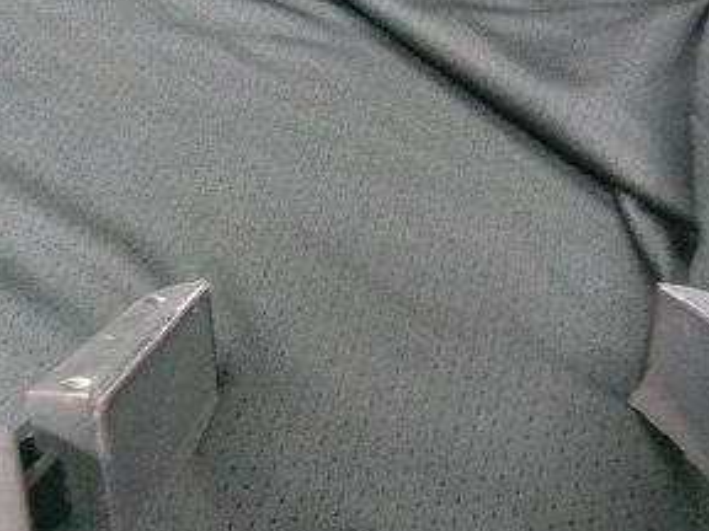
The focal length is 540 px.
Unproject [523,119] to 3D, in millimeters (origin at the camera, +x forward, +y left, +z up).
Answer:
(138, -44, 38)

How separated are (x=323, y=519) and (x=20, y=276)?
0.084m

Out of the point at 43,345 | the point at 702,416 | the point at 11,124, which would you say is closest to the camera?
the point at 702,416

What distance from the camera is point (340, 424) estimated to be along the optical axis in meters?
0.103

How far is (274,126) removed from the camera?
0.141 metres

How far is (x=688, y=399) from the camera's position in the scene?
7.6cm

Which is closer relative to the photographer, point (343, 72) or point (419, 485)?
point (419, 485)

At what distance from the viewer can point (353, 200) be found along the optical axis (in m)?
0.128

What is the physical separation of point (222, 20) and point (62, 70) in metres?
0.046

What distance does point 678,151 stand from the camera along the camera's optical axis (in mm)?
120

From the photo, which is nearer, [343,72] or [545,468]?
[545,468]

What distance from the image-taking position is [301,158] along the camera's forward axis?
13.5 centimetres

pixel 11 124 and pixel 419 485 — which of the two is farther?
pixel 11 124

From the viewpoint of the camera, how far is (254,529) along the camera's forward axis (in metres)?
0.082

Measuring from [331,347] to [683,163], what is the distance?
0.292ft

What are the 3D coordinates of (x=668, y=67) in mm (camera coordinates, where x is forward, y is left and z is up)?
(142, -86, 54)

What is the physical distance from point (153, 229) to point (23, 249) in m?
0.029

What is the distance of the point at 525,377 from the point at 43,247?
10.9 cm

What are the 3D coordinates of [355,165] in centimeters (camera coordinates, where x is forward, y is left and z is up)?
(13.4, -0.1, 2.5)

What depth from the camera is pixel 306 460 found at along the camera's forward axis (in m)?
0.094

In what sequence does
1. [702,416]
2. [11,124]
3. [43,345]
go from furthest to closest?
[11,124]
[43,345]
[702,416]

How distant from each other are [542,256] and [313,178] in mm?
57

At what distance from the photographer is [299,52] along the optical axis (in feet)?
0.501
